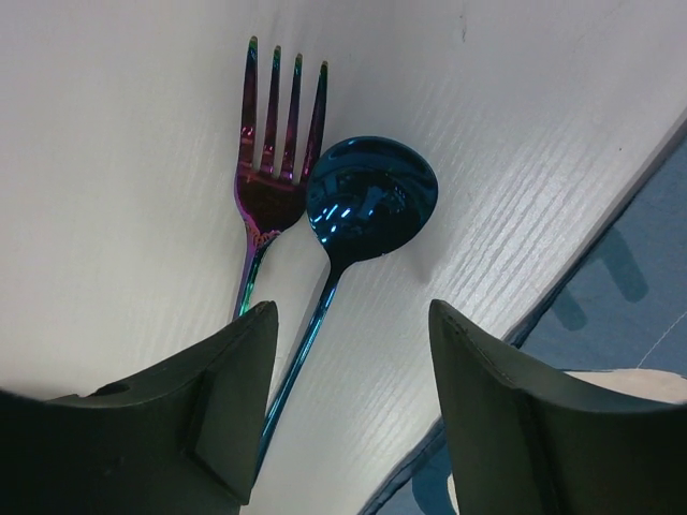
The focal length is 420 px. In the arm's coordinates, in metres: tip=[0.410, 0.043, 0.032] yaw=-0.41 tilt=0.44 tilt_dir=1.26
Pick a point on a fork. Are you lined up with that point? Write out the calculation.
Fork: pixel (271, 201)
Going straight down, the gripper lands at: (353, 293)
Error right in the image ≈ -0.028 m
Error up in the image ≈ 0.038 m
Image right, in the arm's axes = (cos(yaw), sin(yaw)) = (cos(-0.41), sin(-0.41)) = (0.917, -0.399)
Image up, in the arm's axes = (-sin(yaw), cos(yaw)) = (0.399, 0.917)
Move = error right × image right + error up × image up = -0.028 × (0.917, -0.399) + 0.038 × (0.399, 0.917) = (-0.011, 0.046) m
Target = tip + move = (0.410, 0.043) + (-0.011, 0.046) = (0.399, 0.089) m
Length of the move = √((-0.011)² + 0.046²) = 0.047 m
Lined up (within 0.02 m)? 0.047 ≥ 0.02, so no
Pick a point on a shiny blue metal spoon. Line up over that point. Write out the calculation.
Shiny blue metal spoon: pixel (373, 190)
Going straight down, the gripper lands at: (353, 293)
Error right in the image ≈ 0.007 m
Error up in the image ≈ 0.047 m
Image right, in the arm's axes = (cos(yaw), sin(yaw)) = (cos(-0.41), sin(-0.41)) = (0.917, -0.399)
Image up, in the arm's axes = (-sin(yaw), cos(yaw)) = (0.399, 0.917)
Move = error right × image right + error up × image up = 0.007 × (0.917, -0.399) + 0.047 × (0.399, 0.917) = (0.025, 0.040) m
Target = tip + move = (0.410, 0.043) + (0.025, 0.040) = (0.435, 0.083) m
Length of the move = √(0.025² + 0.040²) = 0.047 m
Lined up to begin with (within 0.02 m)? 0.047 ≥ 0.02, so no
